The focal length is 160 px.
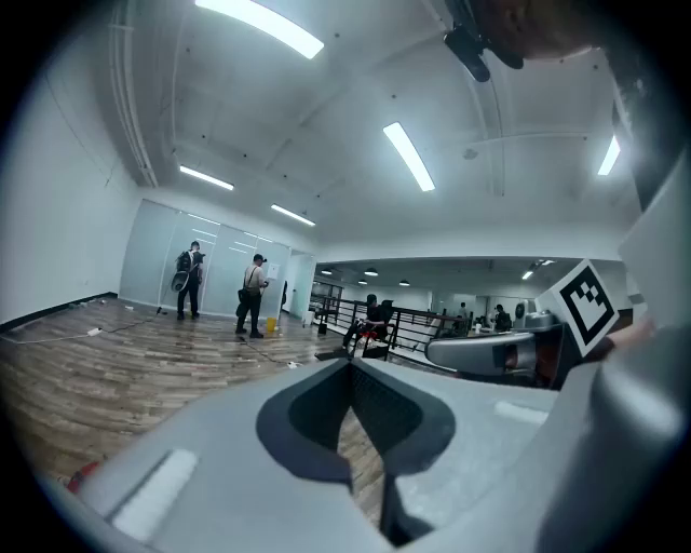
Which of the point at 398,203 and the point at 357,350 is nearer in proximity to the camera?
the point at 357,350

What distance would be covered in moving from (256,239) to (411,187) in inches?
172.73

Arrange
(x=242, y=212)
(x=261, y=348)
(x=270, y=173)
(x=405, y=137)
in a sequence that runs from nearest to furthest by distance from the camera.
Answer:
(x=405, y=137) < (x=261, y=348) < (x=270, y=173) < (x=242, y=212)

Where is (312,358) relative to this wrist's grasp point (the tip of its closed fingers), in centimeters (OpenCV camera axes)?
(-59.5, 128.3, 236.7)

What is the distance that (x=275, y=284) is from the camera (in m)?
4.88

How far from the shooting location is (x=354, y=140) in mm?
2465

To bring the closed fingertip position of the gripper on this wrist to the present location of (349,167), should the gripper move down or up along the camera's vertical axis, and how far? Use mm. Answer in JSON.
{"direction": "up", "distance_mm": 2413}

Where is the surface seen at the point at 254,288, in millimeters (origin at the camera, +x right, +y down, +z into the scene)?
(-1768, 233, 2814)

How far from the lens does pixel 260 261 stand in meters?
2.95

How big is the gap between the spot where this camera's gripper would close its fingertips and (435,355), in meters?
0.10

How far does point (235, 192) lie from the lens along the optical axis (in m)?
3.83

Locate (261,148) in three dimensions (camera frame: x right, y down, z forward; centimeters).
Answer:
(-188.2, -278.8, 276.0)

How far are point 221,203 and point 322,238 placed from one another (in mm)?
3421

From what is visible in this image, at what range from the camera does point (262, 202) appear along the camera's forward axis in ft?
14.58

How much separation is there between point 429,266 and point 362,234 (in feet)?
7.61

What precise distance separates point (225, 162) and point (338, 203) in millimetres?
3233

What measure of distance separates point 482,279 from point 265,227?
21.496ft

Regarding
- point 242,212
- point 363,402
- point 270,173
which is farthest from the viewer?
point 242,212

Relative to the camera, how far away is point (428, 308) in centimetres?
456.2

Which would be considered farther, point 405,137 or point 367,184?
point 367,184

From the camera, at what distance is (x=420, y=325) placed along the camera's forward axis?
11.884ft

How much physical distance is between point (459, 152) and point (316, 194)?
11.892ft

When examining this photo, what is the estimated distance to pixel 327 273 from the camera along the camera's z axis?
231.71 inches

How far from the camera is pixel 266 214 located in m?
4.56

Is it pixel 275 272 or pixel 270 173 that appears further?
pixel 275 272

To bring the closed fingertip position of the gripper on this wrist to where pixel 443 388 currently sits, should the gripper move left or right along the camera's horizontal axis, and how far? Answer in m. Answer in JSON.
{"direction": "right", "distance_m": 0.035}

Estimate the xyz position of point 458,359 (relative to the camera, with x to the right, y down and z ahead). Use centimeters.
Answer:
(10.8, 8.1, 13.3)
